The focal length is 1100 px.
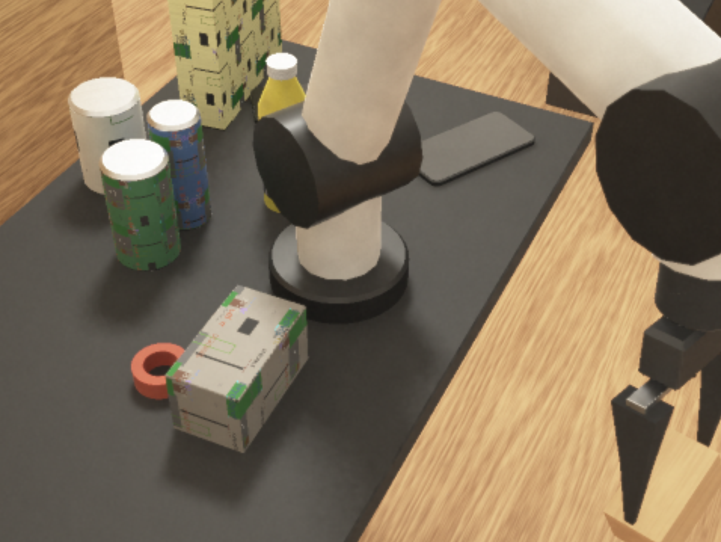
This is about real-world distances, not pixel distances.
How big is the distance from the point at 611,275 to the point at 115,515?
1674 mm

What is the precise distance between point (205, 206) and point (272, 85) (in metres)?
0.15

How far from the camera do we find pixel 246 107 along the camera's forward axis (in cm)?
135.6

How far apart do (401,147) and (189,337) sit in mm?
275

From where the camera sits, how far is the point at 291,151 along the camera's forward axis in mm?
963

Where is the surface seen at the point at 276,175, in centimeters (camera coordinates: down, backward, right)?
(-8.7, -100.8, -7.6)

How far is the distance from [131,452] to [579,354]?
1409 millimetres

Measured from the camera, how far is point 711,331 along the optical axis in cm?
70.1

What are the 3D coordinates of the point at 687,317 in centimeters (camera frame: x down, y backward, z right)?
(3.0, -68.7, 20.7)

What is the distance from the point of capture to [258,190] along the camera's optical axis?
1.23m

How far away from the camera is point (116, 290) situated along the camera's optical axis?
1.11 m

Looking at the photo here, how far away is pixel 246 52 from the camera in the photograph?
1.33 metres

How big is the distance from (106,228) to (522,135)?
1.618 ft

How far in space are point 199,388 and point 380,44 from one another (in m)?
0.32

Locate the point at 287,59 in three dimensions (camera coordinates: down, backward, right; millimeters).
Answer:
(-212, -1109, -73)

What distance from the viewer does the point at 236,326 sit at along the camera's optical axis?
97.1 cm

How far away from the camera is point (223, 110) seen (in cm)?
130.1

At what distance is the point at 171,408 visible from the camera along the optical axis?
0.95 meters
